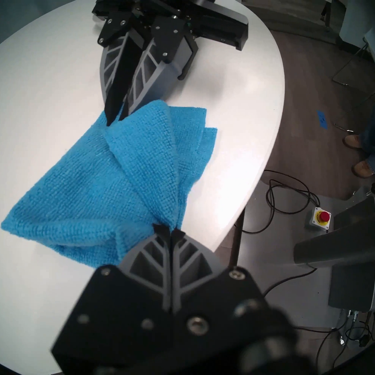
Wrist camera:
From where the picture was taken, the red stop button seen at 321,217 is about 68.7 centimeters away.
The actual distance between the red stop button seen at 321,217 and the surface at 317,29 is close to 218.8 centimeters.
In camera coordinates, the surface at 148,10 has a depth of 12.5 centimeters.
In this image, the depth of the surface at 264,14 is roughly 168.2 centimeters.
